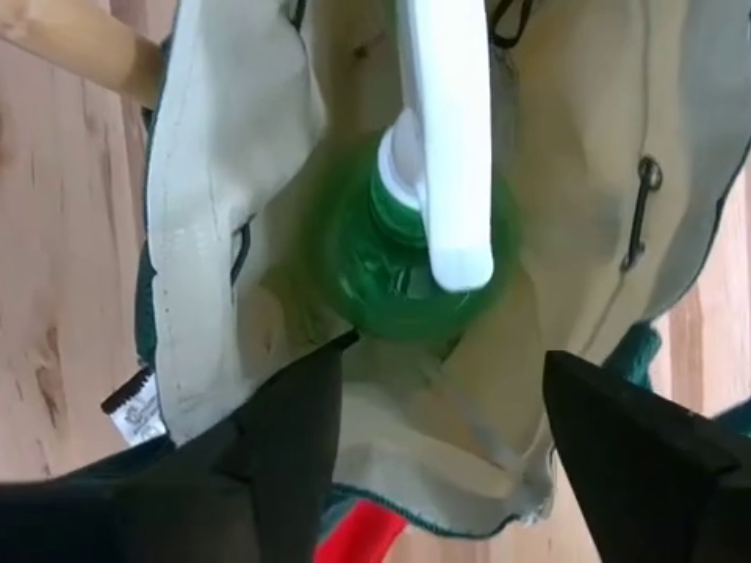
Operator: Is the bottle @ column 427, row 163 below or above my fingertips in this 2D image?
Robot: above
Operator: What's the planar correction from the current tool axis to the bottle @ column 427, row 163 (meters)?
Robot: left by 0.006 and up by 0.042
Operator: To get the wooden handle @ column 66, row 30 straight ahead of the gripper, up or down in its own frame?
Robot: up
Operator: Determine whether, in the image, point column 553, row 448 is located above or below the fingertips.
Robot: below
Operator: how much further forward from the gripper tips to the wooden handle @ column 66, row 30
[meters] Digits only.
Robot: 0.023
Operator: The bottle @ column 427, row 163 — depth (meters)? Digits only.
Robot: 0.103
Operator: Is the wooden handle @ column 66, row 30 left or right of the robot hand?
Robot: left
